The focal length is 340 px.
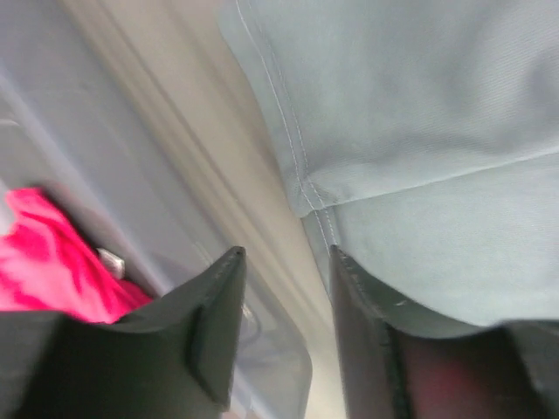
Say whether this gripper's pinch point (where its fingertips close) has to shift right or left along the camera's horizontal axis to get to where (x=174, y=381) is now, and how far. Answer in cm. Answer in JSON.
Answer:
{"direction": "left", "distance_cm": 2.1}

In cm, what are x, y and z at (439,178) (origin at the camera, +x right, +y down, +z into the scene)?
(8.3, -1.7, 18.1)

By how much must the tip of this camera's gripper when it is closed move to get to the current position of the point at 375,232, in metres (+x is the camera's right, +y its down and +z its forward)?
(0.055, -0.005, 0.061)

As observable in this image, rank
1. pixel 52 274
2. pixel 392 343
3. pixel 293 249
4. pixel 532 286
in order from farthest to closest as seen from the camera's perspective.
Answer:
pixel 52 274, pixel 293 249, pixel 532 286, pixel 392 343

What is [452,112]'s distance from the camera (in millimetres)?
166

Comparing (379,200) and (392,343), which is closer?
(392,343)

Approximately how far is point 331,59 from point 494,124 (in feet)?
0.283

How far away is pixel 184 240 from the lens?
0.909 ft

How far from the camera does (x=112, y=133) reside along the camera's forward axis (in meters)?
0.259

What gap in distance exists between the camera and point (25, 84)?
273mm

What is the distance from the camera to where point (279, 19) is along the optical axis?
179mm

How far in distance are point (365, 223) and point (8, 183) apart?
0.357m

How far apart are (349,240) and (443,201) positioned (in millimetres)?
61

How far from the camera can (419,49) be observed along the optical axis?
0.160 metres

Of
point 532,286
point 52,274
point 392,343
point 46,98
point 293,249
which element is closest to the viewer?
point 392,343

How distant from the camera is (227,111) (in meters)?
0.214

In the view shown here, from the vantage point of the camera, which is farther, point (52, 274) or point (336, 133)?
point (52, 274)

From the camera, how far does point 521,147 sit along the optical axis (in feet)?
0.527

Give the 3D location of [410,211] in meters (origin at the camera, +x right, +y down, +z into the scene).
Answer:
(0.072, 0.001, 0.195)

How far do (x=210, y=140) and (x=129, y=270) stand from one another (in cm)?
17.0

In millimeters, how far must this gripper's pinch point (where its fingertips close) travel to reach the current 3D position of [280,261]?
102

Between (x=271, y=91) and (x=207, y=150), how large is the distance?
6.3cm

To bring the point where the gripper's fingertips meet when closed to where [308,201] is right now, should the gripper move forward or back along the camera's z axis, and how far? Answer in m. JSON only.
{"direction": "forward", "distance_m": 0.069}

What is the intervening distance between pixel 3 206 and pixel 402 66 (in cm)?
40.2

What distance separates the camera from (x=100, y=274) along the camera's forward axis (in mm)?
306

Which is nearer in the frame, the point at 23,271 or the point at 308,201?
the point at 308,201

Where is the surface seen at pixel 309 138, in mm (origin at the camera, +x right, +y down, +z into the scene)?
(15, -42, 201)
